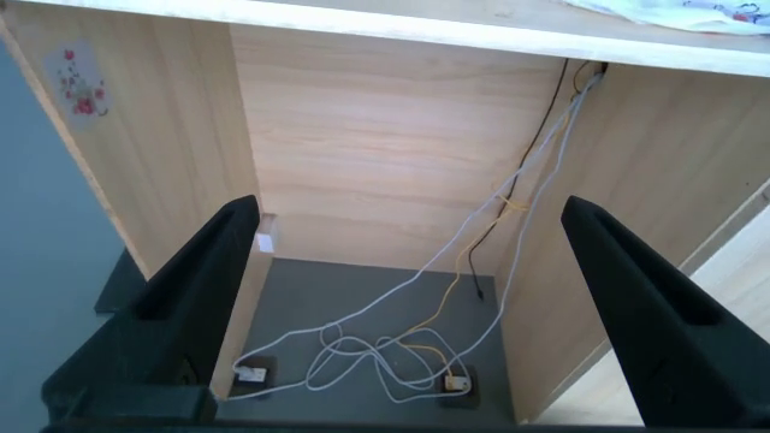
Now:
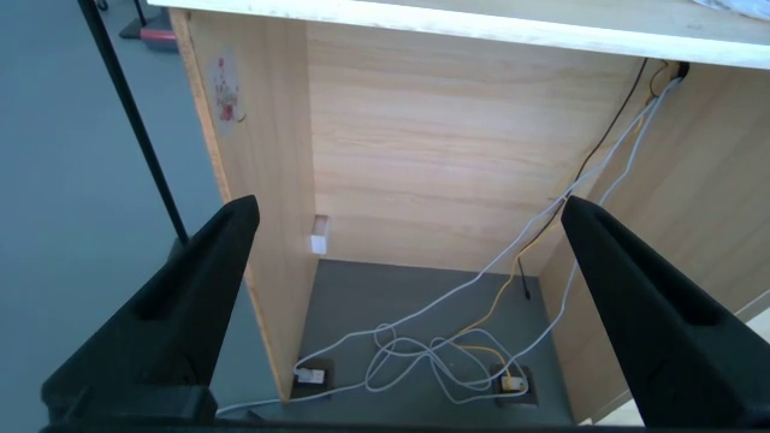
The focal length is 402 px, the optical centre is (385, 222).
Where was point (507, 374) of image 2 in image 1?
[448, 373]
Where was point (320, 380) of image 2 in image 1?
[261, 379]
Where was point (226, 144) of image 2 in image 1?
[87, 137]
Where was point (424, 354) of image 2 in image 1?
[367, 353]
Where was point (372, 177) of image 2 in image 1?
[314, 175]
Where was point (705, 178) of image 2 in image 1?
[617, 174]
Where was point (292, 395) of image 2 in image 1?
[231, 393]
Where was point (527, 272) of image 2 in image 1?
[480, 271]
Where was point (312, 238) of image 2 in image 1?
[258, 237]
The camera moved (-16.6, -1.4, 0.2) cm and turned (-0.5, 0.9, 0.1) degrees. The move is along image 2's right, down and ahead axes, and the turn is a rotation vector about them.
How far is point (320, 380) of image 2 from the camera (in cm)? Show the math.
In image 1: (261, 379)
Lens distortion: small
Without the rotation = (261, 379) rotated by (0.5, -0.9, -0.1) degrees = (255, 376)
Parallax in x = 255 - 320 = -65 px
Pixels from centre = 255 - 385 = -130 px
Depth = (focal length * move right - pixels from centre * move ahead) / parallax = (402 * (-16.6) - (-130) * 0.2) / (-65) = (-6673.2 - (-26)) / (-65) = -6647.2 / (-65) = 102.3 cm
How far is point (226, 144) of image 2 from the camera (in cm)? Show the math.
In image 1: (87, 137)
Lens distortion: small
Without the rotation = (87, 137) rotated by (0.5, -0.9, -0.1) degrees = (76, 133)
Parallax in x = 76 - 226 = -150 px
Pixels from centre = 76 - 385 = -309 px
Depth = (focal length * move right - pixels from centre * move ahead) / parallax = (402 * (-16.6) - (-309) * 0.2) / (-150) = (-6673.2 - (-61.8)) / (-150) = -6611.4 / (-150) = 44.1 cm
